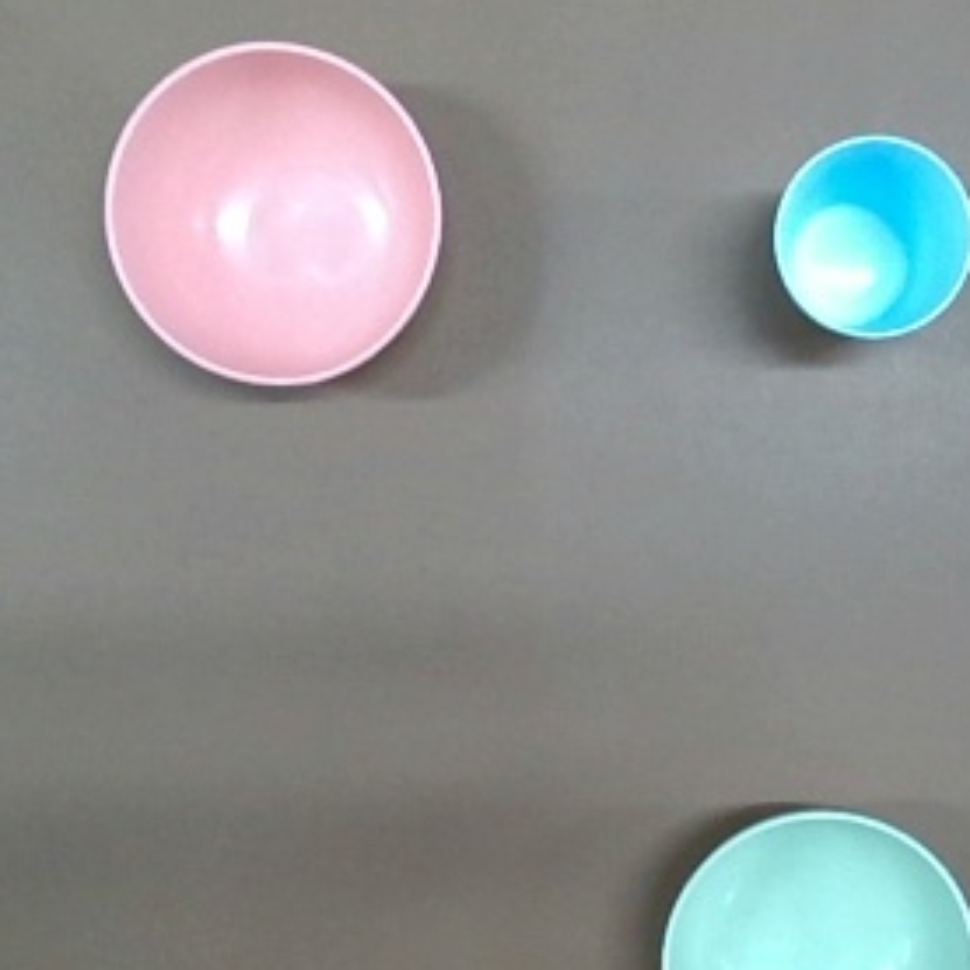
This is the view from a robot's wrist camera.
80 millimeters: is the bowl at (274, 194) wider than that? (Y/N) -> Y
depth from camera for the bowl at (274, 194)
Roughly is fine. -> 563 millimeters
